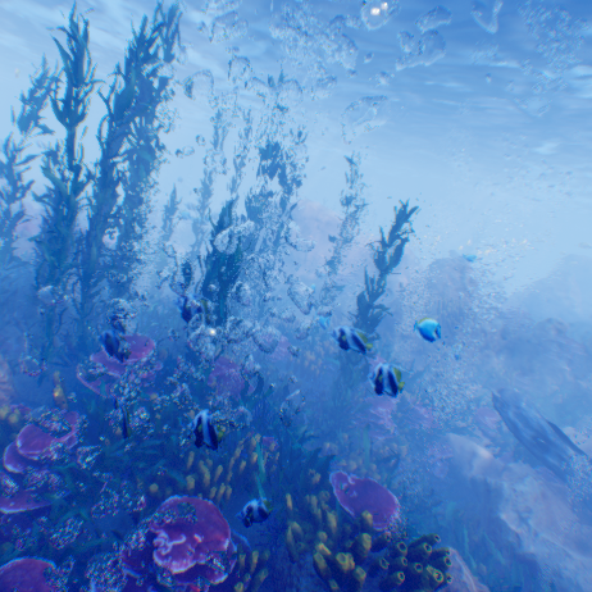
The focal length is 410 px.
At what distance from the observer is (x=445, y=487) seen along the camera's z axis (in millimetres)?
12012

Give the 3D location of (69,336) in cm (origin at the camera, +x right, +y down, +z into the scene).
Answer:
(-510, 89, 889)

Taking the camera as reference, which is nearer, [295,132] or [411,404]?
[411,404]

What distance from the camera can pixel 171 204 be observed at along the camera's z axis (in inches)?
562

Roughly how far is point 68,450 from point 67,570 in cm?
180

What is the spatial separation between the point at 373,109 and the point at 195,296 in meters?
26.3

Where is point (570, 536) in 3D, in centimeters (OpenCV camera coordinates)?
(563, 492, 941)

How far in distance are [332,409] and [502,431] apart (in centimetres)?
644

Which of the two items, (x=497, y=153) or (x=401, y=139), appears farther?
(x=401, y=139)

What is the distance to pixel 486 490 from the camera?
10.4 m

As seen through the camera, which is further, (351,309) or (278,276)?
(278,276)

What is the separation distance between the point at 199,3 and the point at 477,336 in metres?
18.1

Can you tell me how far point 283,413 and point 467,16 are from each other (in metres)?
13.9

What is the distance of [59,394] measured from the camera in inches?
285

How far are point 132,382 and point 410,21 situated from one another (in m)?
15.3

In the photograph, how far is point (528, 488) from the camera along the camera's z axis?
382 inches

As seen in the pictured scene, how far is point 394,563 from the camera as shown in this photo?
18.2 ft

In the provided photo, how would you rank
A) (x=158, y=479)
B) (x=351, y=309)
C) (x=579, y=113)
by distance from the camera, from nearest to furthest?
(x=158, y=479) < (x=351, y=309) < (x=579, y=113)

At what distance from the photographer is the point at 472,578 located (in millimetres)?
6706

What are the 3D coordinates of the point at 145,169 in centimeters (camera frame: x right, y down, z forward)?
(-380, -318, 978)

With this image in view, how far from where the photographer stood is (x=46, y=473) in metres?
6.11

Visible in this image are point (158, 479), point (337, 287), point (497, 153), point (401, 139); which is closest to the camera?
point (158, 479)

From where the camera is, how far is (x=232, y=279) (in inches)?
312
